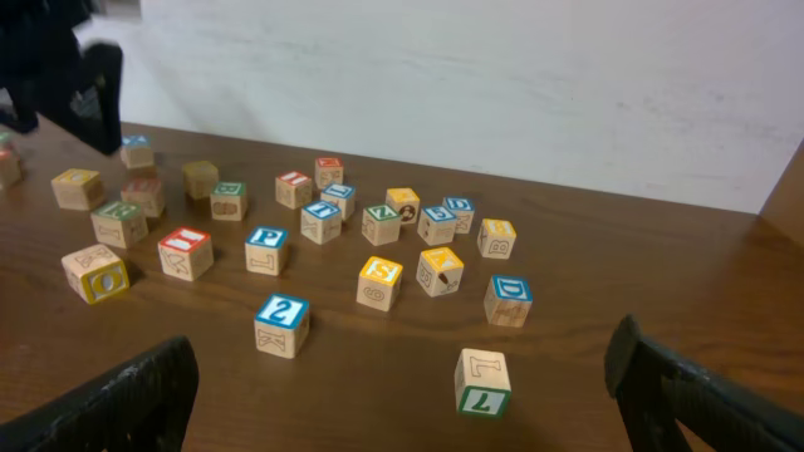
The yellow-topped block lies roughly 24 centimeters from the fingertips.
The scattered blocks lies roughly 34 centimeters from the fingertips.
